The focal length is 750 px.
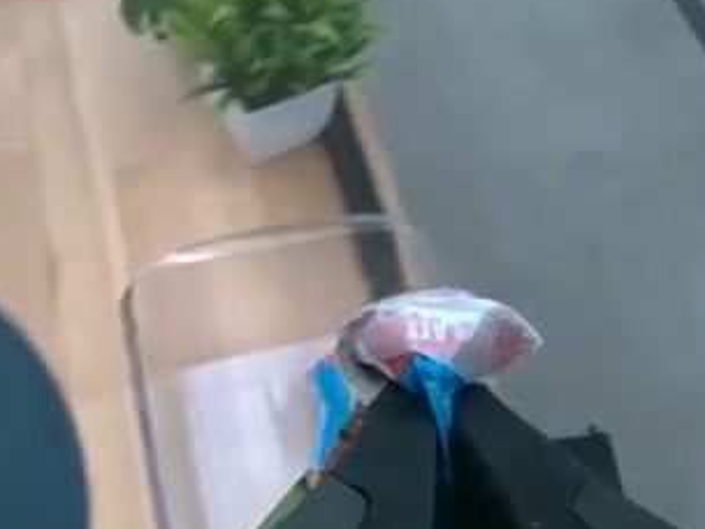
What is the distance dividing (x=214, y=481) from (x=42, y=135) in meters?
0.264

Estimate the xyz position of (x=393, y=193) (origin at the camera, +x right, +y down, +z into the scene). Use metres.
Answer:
(0.028, -0.048, 0.513)

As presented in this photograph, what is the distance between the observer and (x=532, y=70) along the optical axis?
1807 mm

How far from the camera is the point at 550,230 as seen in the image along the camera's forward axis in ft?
5.206

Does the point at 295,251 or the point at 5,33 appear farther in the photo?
the point at 5,33

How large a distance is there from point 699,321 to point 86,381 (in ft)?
4.570

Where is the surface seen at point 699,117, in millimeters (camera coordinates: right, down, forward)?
(829, -351, 1793)

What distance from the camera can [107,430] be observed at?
421mm

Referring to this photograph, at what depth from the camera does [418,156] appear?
164.3 cm

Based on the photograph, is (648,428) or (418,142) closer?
(648,428)

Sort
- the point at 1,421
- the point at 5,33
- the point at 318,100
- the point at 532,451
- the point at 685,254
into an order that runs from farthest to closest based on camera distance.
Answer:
1. the point at 685,254
2. the point at 5,33
3. the point at 318,100
4. the point at 1,421
5. the point at 532,451

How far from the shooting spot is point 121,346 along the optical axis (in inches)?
17.57

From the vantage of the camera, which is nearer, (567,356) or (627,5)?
(567,356)

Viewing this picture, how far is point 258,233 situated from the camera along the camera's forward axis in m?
0.495

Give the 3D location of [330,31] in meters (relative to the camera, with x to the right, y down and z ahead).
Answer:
(-0.012, -0.126, 0.413)

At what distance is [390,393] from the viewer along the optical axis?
10.0 cm

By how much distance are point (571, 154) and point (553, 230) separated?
217 mm

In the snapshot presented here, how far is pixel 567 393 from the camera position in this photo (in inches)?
55.58

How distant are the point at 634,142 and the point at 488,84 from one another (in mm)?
363

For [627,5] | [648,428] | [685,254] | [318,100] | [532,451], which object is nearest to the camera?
[532,451]

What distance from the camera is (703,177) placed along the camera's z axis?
1.708 m

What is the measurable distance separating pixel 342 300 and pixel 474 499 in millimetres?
398

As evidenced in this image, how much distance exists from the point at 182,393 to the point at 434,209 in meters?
1.191
